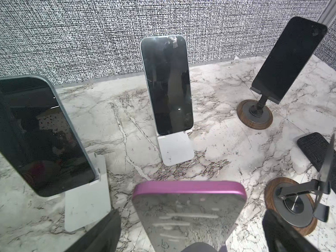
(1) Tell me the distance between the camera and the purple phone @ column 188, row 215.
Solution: 97 mm
